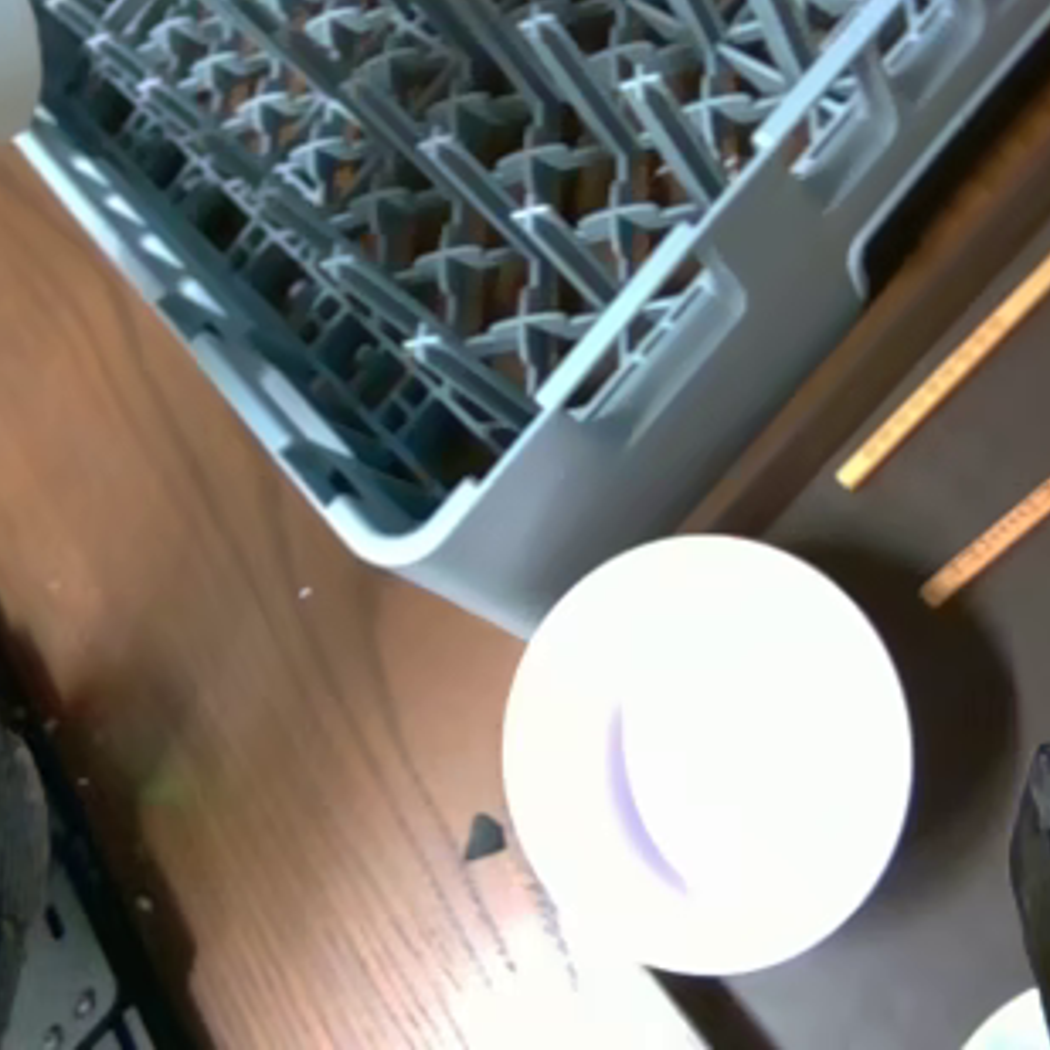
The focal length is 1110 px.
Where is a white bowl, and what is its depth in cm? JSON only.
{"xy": [708, 762], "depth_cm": 34.9}
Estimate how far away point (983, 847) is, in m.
0.309
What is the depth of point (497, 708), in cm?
39.9
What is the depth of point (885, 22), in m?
0.301
